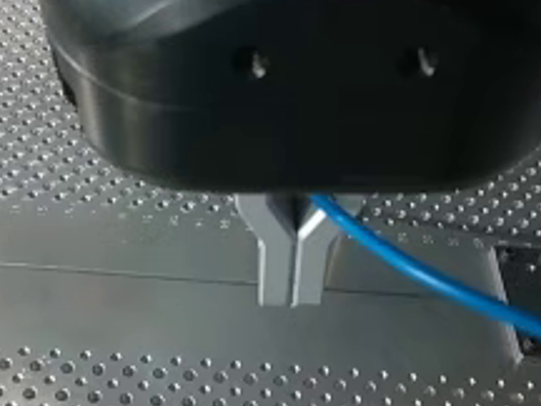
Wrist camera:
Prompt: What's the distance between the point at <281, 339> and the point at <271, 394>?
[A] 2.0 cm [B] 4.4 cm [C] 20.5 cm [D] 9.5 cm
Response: B

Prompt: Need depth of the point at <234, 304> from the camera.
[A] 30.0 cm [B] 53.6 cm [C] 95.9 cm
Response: B

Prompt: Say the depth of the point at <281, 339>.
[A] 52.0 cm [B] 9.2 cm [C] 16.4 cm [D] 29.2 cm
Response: A

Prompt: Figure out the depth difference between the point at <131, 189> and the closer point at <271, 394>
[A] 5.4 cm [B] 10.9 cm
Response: B

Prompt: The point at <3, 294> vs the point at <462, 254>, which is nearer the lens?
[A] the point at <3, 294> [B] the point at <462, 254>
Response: A

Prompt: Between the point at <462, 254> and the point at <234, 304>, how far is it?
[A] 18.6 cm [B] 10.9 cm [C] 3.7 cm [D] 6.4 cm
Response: A

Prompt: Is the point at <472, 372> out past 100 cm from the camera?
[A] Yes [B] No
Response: B

